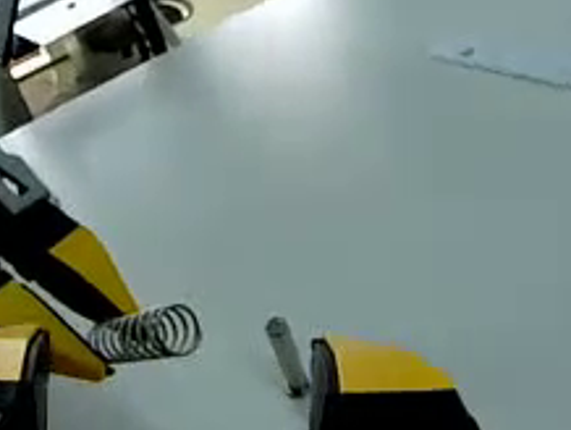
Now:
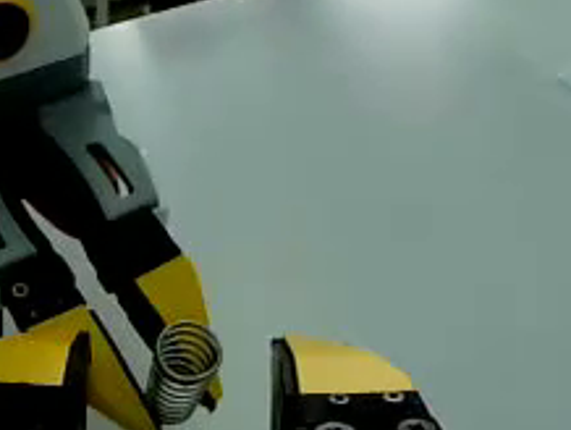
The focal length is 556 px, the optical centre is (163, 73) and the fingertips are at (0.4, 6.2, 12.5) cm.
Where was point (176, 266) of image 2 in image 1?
[79, 234]
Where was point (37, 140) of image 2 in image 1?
out of view
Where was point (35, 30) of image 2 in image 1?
out of view
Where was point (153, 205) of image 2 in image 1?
[47, 197]
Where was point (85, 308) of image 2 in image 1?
[17, 283]
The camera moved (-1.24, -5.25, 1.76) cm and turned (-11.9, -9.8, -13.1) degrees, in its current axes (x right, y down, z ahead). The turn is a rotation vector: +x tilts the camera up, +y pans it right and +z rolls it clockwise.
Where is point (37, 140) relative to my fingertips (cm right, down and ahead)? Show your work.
Same point in image 1: out of view, so can't triangulate
Estimated depth ≈ 20.6 cm
Right of the camera = (x - centre x) × depth / focal length = (37 - 163) × 20.6 / 556 = -4.7 cm
Down from the camera = (y - centre y) × depth / focal length = (140 - 73) × 20.6 / 556 = 2.5 cm
Offset = (right, down, depth) - fingertips = (-4.7, 2.5, 20.6) - (0.4, 6.2, 12.5) = (-5.1, -3.7, 8.1) cm
Would the fingertips close on that exact spot? no
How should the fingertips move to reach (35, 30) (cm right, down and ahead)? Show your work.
Same point in image 1: out of view, so can't triangulate
Estimated depth ≈ 18.4 cm
Right of the camera = (x - centre x) × depth / focal length = (35 - 163) × 18.4 / 556 = -4.2 cm
Down from the camera = (y - centre y) × depth / focal length = (30 - 73) × 18.4 / 556 = -1.4 cm
Offset = (right, down, depth) - fingertips = (-4.2, -1.4, 18.4) - (0.4, 6.2, 12.5) = (-4.6, -7.6, 5.9) cm
Would the fingertips close on that exact spot? no
